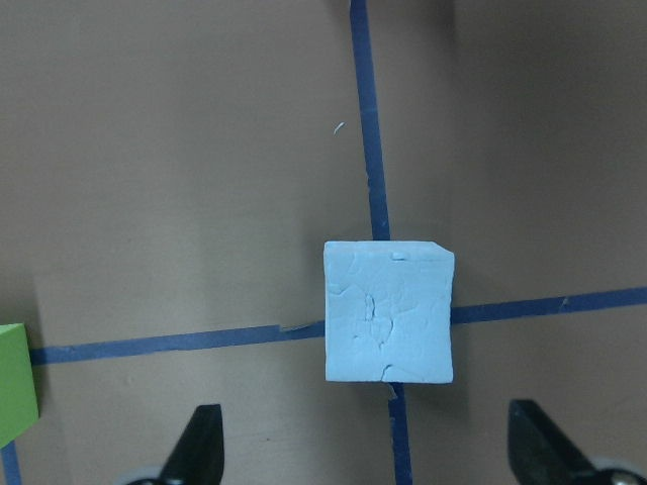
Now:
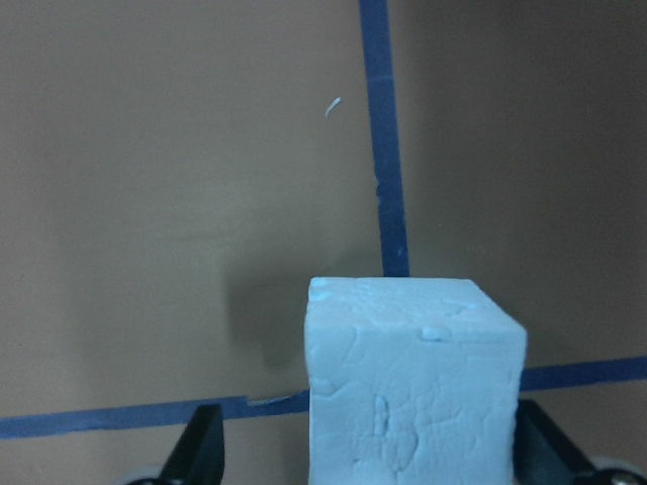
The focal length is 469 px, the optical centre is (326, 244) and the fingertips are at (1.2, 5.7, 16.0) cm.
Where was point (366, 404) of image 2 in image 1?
[361, 300]
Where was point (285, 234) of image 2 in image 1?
[308, 212]
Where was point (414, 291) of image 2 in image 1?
[392, 244]
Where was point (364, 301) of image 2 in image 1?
[359, 245]
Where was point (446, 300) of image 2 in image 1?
[411, 247]
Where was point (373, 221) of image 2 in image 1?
[365, 203]
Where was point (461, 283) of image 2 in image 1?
[424, 242]
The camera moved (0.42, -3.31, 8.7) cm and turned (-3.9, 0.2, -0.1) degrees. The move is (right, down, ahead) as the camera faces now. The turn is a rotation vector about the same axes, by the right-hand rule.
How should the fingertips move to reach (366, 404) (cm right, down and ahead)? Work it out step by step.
Match in image 1: (361, 300)
Lens distortion: small
With the camera's turn undone = (361, 300) rotated by (3.9, -0.2, 0.1) degrees = (359, 268)
Disparity in y = 268 − 404 = -136 px
Pixels from centre = 268 − 244 = 24 px
Depth = (focal length × move down − pixels from centre × move ahead) / disparity = (469 × (-3.31) − 24 × 8.7) / (-136) = (-1552.39 − 208.8) / (-136) = -1761.19 / (-136) = 12.9 cm
Right of the camera = (x − centre x) × depth / focal length = (366 − 326) × 12.9 / 469 = 1.1 cm
Down from the camera = (y − centre y) × depth / focal length = (404 − 244) × 12.9 / 469 = 4.4 cm
From the fingertips = (right, down, depth) − fingertips = (1.1, 4.4, 12.9) − (1.2, 5.7, 16.0) = (-0.1, -1.3, -3.1) cm
Would closing now pinch that exact spot? maybe
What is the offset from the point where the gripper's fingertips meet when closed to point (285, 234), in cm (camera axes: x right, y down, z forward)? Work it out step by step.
Match in image 1: (308, 212)
Lens distortion: small
With the camera's turn undone = (308, 212) rotated by (3.9, -0.2, 0.1) degrees = (306, 180)
Disparity in y = 180 − 234 = -54 px
Pixels from centre = 180 − 244 = -64 px
Depth = (focal length × move down − pixels from centre × move ahead) / disparity = (469 × (-3.31) − (-64) × 8.7) / (-54) = (-1552.39 − (-556.8)) / (-54) = -995.59 / (-54) = 18.4 cm
Right of the camera = (x − centre x) × depth / focal length = (285 − 326) × 18.4 / 469 = -1.6 cm
Down from the camera = (y − centre y) × depth / focal length = (234 − 244) × 18.4 / 469 = -0.4 cm
From the fingertips = (right, down, depth) − fingertips = (-1.6, -0.4, 18.4) − (1.2, 5.7, 16.0) = (-2.8, -6.1, 2.4) cm
Would closing now pinch that exact spot? no
